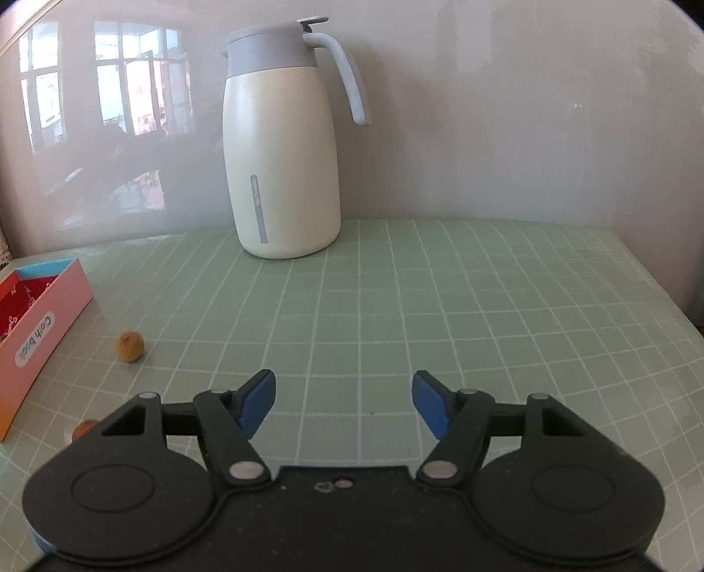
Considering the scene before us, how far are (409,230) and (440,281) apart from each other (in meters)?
0.120

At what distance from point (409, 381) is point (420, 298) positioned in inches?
3.93

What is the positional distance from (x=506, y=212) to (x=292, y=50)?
0.372 m

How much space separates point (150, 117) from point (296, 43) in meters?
0.287

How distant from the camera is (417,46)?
1.062 feet

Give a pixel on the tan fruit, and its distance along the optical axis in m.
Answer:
[130,346], 0.234 m

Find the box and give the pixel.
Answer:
(44, 326)

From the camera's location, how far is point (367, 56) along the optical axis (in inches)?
13.27

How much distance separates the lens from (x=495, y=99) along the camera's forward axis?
1.158 feet

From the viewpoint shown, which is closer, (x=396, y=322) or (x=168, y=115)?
(x=396, y=322)

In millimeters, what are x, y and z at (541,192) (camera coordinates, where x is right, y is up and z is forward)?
(300, 165, 420)

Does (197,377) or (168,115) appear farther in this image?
(168,115)

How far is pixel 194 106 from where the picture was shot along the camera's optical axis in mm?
380

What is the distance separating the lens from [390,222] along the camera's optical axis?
434 mm

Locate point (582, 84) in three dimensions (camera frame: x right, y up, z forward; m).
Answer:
(0.352, 0.319, 0.310)

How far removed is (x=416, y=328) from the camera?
0.878 ft

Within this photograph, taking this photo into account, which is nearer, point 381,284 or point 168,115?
point 381,284

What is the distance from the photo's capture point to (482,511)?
0.044 m

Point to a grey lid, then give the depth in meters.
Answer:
[270, 53], 0.248 meters

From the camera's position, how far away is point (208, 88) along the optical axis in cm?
36.4
